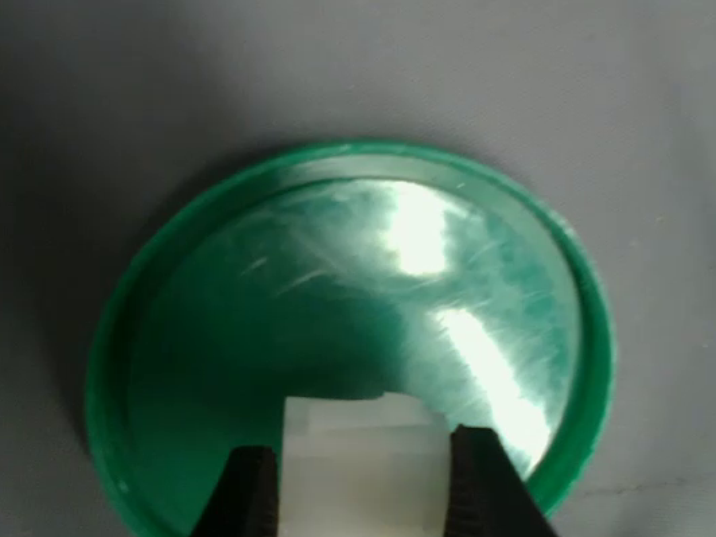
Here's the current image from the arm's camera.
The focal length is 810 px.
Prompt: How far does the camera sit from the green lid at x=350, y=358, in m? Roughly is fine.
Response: That's 0.13 metres.

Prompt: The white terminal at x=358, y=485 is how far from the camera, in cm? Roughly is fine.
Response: Somewhere near 11 centimetres.

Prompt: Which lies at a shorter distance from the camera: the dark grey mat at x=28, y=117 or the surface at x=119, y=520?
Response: Going with the dark grey mat at x=28, y=117.

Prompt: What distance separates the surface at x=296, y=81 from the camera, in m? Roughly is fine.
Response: About 0.12 metres.

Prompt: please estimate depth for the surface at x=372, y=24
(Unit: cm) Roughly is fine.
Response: I'd estimate 12 centimetres.

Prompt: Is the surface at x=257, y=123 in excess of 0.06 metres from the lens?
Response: Yes

